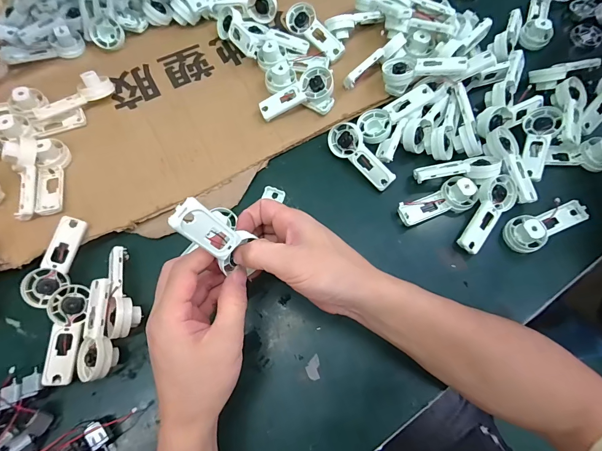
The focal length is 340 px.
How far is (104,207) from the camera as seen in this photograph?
373 mm

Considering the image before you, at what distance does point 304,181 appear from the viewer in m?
0.414

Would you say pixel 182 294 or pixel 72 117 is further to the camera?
pixel 72 117

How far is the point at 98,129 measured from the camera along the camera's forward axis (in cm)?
41.2

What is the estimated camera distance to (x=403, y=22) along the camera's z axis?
0.427m

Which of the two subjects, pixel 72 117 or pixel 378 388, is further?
pixel 72 117

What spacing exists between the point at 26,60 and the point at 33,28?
0.044 meters

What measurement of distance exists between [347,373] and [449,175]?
9.58 inches

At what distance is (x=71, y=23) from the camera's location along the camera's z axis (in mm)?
448

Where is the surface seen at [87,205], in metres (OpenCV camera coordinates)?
(-0.235, -0.022, 0.372)

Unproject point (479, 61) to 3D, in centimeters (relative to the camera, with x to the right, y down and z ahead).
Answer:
(20.6, -19.0, 39.1)

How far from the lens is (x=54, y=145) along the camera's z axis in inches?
15.07

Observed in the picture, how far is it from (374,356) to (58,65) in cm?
54.1

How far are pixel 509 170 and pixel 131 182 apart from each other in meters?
0.431

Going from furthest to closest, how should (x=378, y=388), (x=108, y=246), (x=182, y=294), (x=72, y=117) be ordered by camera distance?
(x=72, y=117)
(x=108, y=246)
(x=378, y=388)
(x=182, y=294)

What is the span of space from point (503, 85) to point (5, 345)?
0.620 metres

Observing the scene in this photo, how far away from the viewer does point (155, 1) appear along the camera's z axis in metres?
0.470

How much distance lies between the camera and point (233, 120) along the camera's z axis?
0.424m

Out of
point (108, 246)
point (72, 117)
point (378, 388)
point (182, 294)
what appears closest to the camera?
point (182, 294)

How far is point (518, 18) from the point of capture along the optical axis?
1.498 ft

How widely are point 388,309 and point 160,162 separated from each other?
307 millimetres

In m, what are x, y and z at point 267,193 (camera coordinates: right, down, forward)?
(-0.040, -0.038, 0.396)
